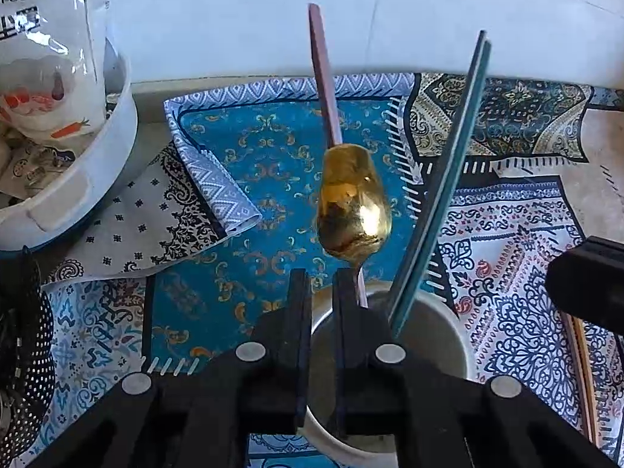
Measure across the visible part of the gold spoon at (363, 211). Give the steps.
Physical size ≈ 3.1 cm
Edge pixels: (316, 209), (391, 213)
Size in pixels = √((391 − 316)² + (213 − 209)²) = 75 px
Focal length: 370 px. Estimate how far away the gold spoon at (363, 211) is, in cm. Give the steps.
Depth = focal length × physical size ÷ size in pixels = 370 × 3.1 ÷ 75 = 15.3 cm
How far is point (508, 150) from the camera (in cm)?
36.8
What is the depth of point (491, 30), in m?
0.305
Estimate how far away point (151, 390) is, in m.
0.063
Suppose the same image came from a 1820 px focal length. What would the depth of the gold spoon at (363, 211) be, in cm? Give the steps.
Depth = focal length × physical size ÷ size in pixels = 1820 × 3.1 ÷ 75 = 75.2 cm
